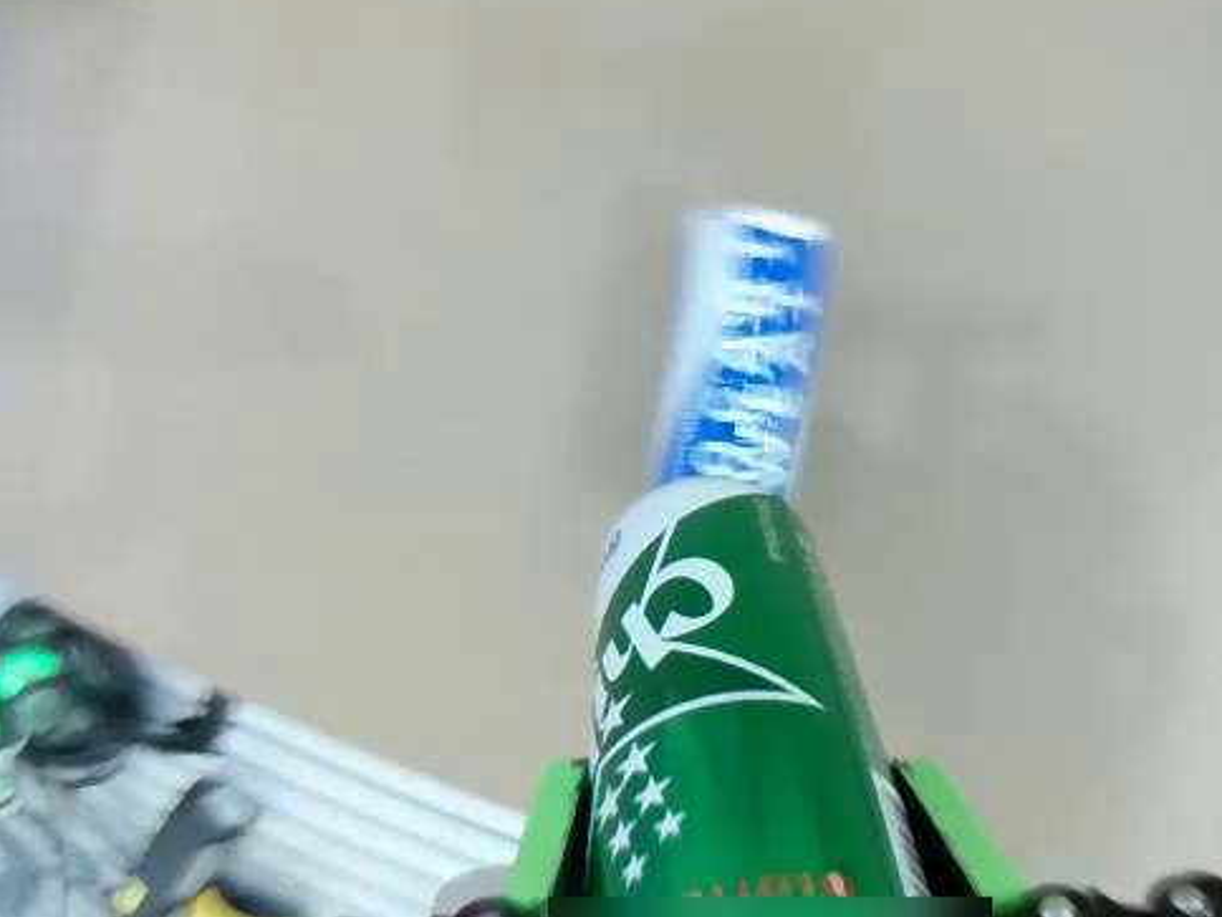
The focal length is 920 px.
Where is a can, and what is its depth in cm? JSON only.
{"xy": [751, 309], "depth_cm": 32.9}
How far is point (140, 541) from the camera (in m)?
0.416
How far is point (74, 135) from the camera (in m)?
0.368
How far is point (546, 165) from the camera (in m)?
0.362
